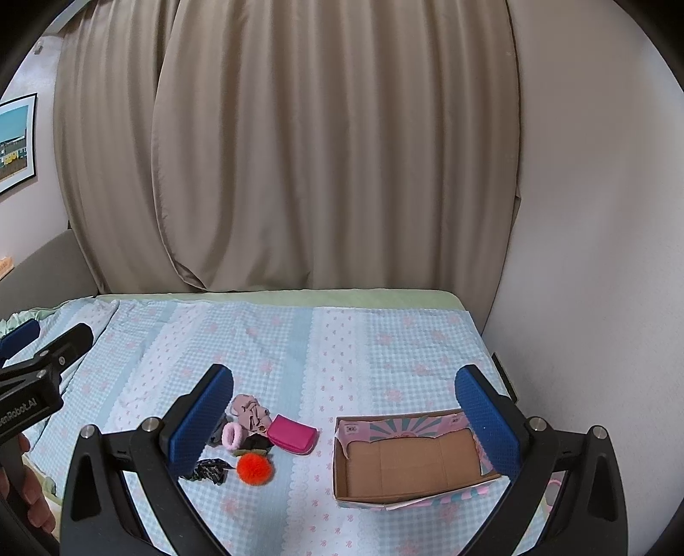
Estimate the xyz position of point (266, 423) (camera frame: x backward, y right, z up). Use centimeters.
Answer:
(-51.6, -17.2, -29.8)

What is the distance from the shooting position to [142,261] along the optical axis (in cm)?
93.5

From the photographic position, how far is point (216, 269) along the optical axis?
944 millimetres

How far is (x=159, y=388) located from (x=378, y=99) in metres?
1.07

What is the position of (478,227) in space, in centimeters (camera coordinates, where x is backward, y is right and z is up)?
(-82.1, 47.4, 22.0)

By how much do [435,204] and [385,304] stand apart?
395mm

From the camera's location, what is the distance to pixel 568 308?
50.0 cm

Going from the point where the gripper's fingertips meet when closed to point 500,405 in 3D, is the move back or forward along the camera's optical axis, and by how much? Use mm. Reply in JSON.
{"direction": "back", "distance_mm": 53}

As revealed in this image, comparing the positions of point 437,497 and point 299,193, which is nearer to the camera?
point 437,497

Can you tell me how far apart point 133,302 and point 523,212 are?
158.7cm

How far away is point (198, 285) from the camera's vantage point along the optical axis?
0.96 metres

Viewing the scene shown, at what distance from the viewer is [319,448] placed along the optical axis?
1.573ft

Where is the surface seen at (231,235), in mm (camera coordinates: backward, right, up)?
(-893, -410, 199)

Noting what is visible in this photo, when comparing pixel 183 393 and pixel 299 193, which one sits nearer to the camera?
pixel 183 393

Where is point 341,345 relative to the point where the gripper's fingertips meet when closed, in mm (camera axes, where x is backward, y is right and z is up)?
(-605, -6, -120)

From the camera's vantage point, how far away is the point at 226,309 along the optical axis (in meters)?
0.88

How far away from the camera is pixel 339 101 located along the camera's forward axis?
66.9cm

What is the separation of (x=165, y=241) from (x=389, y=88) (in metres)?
0.96

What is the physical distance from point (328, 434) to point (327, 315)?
0.41 m

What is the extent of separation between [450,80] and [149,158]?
112.0 cm

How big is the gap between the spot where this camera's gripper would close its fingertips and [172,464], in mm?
94

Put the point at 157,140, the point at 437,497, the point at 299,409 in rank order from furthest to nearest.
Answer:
1. the point at 157,140
2. the point at 299,409
3. the point at 437,497

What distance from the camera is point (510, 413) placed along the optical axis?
0.231 ft

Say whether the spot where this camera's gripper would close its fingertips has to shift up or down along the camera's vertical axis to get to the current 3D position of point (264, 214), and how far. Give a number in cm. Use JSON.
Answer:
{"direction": "up", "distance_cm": 29.6}

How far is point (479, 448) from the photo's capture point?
0.42 meters

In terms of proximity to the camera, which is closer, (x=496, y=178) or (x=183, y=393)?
(x=183, y=393)

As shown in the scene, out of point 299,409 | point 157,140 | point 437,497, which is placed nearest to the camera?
point 437,497
